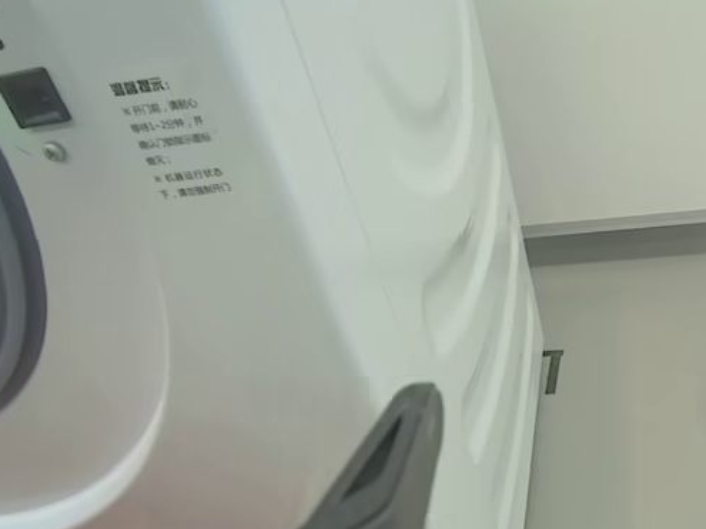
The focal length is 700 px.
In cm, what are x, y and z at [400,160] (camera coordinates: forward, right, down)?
(37.9, 2.4, -5.3)

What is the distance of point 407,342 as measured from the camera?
1.146 feet

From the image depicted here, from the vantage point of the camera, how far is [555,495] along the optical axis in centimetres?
58.0

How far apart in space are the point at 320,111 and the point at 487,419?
254mm

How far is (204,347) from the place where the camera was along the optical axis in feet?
1.008

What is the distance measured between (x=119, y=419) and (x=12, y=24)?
17.3 centimetres

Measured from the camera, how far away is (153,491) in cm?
36.3

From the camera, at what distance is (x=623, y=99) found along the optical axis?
2.496ft

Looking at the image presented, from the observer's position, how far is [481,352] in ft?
1.576

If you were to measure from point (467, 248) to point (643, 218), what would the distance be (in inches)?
16.50

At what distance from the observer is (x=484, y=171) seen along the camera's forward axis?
583mm

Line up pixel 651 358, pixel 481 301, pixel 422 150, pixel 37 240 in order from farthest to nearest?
1. pixel 651 358
2. pixel 481 301
3. pixel 422 150
4. pixel 37 240

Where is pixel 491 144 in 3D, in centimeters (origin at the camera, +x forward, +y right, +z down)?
(62.3, 11.6, -10.4)

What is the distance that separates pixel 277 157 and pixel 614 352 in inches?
22.38

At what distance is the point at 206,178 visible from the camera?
270 millimetres

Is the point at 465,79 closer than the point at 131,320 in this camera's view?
No

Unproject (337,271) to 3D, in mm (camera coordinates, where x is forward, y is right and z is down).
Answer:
(288, -6, 3)

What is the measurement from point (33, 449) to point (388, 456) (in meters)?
0.350

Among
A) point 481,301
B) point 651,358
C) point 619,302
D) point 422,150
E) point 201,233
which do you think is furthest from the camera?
point 619,302

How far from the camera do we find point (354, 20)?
1.144ft

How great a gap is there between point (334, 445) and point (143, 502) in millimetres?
112

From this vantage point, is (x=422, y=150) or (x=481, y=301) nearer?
(x=422, y=150)

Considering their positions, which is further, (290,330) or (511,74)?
(511,74)
